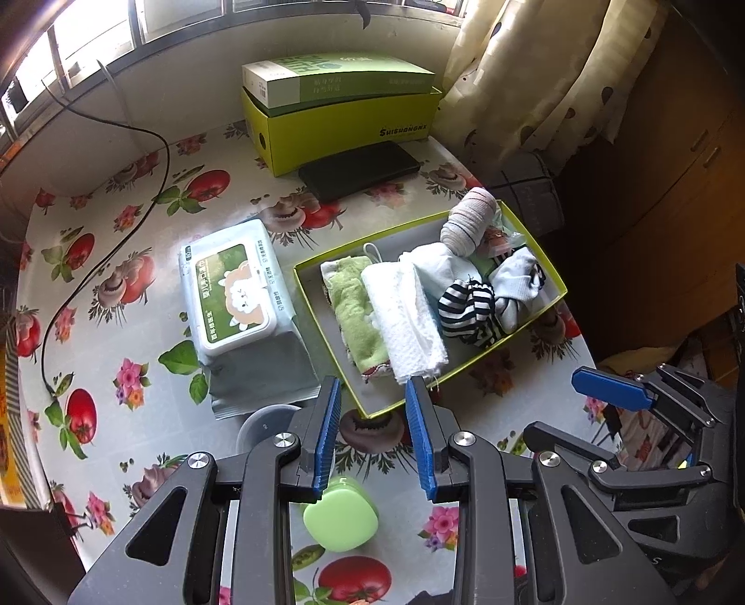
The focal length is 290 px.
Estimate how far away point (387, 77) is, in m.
0.28
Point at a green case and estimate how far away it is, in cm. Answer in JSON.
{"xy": [340, 516], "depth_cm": 15.9}
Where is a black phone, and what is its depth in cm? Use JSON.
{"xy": [358, 169], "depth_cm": 35.3}
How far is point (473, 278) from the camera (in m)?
0.27
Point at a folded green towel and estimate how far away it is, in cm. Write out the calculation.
Location: (358, 320)
Opposite edges: (345, 257), (365, 373)
Apparent span = √((365 - 345)² + (373 - 257)²) = 118 px
Physical span ≈ 10.3 cm
Distance = focal length · physical span / apparent span = 290 · 10.3 / 118 = 25.3 cm
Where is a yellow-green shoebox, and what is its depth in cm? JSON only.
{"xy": [345, 126], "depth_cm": 32.5}
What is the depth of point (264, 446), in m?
0.08
